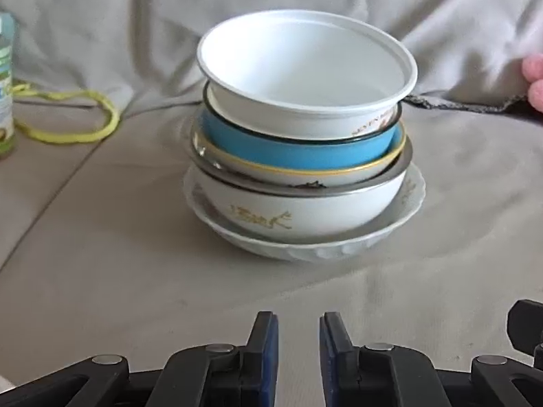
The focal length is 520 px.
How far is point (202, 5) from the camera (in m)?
0.669
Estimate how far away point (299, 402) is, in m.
0.266
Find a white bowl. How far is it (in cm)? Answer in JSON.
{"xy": [278, 213], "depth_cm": 32.6}
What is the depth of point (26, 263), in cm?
37.4
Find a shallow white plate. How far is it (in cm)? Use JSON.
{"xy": [407, 203], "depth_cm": 37.9}
